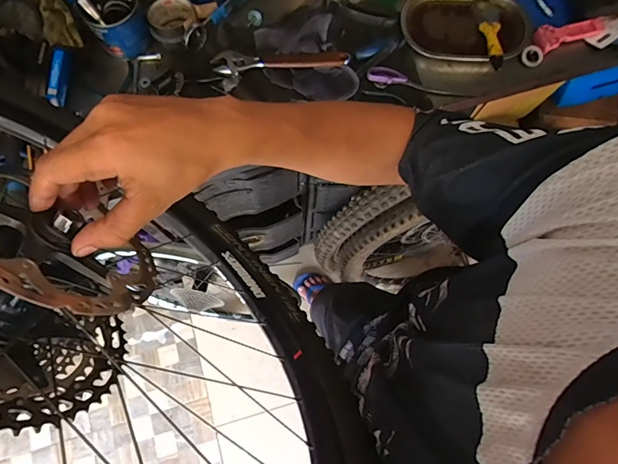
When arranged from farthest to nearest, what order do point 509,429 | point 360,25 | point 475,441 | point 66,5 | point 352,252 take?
1. point 352,252
2. point 360,25
3. point 66,5
4. point 475,441
5. point 509,429

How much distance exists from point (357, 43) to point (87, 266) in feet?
2.182

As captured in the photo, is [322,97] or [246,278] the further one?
[322,97]

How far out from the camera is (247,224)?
0.939 m

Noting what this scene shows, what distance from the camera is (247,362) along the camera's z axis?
4.602 ft

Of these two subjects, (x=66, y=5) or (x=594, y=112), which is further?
(x=594, y=112)

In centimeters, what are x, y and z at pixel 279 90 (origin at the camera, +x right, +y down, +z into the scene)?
(-5.2, -25.0, 71.6)

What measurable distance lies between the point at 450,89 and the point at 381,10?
0.675ft

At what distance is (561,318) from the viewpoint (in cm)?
24.0

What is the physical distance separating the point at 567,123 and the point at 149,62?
1.047 m

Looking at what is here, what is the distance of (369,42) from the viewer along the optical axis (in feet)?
2.519

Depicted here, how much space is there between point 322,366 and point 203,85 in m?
0.524

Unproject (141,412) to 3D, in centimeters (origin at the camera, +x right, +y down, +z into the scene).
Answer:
(-56.2, 60.3, 137.2)

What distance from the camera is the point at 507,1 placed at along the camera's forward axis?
773 mm

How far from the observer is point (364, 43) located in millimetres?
773

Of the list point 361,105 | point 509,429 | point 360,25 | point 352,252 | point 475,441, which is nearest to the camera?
point 509,429

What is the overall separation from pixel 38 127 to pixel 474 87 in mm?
683

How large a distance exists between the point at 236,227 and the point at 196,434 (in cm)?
81.7

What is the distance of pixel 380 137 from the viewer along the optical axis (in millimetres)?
394

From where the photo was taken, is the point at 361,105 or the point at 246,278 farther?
the point at 246,278

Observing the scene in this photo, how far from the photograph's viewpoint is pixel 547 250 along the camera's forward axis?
268 millimetres

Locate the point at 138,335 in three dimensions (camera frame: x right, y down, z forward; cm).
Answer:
(-59.3, 35.6, 141.0)

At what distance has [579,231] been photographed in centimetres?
25.7
